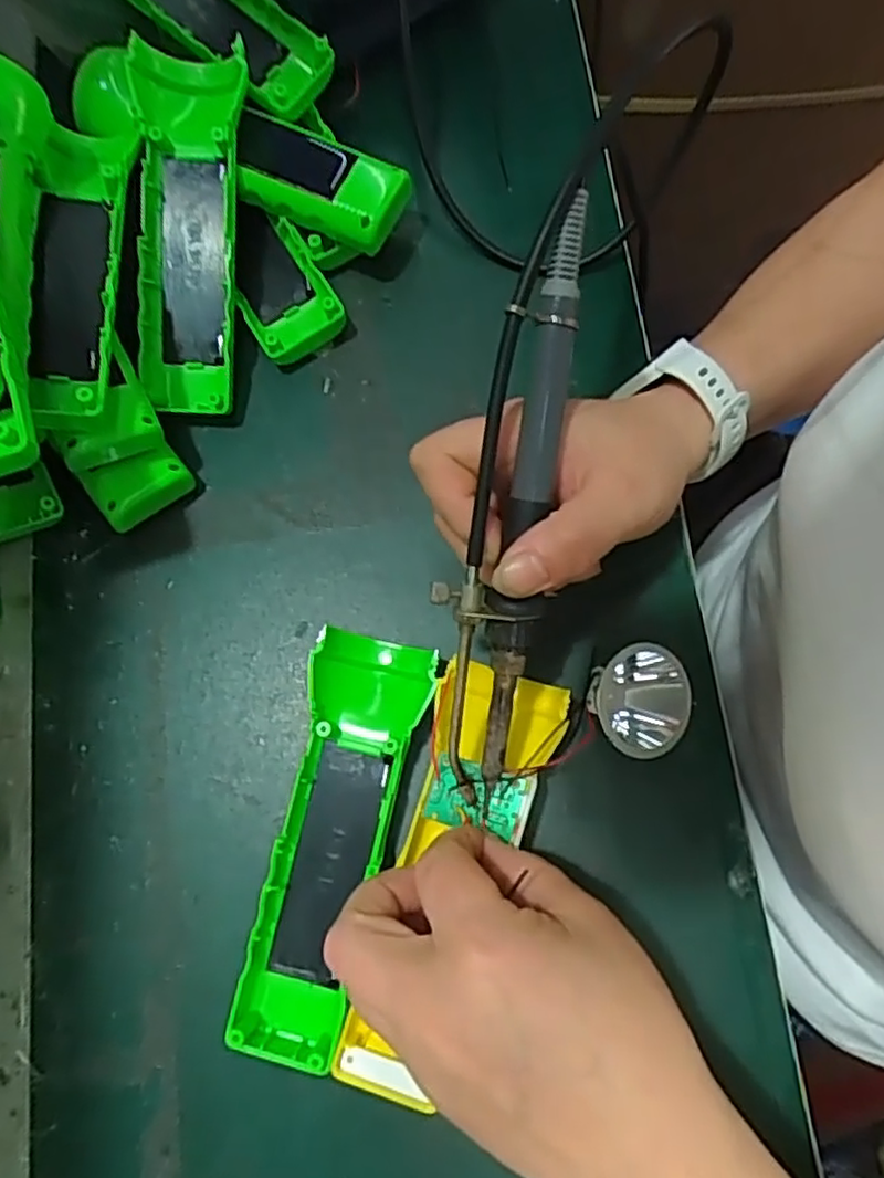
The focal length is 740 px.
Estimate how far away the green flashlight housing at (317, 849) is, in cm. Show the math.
Edges: (381, 639), (275, 1062)
Actual size ≈ 17.7 cm
Size in the image = sqrt((381 - 275)^2 + (1062 - 639)^2) = 436 px
Depth = focal length * actual size / size in the image = 740 * 17.7 / 436 = 30.0 cm
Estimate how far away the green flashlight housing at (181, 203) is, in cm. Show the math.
Edges: (186, 60), (186, 416)
Actual size ≈ 16.5 cm
Size in the image = 416 - 60 = 356 px
Depth = focal length * actual size / size in the image = 740 * 16.5 / 356 = 34.3 cm
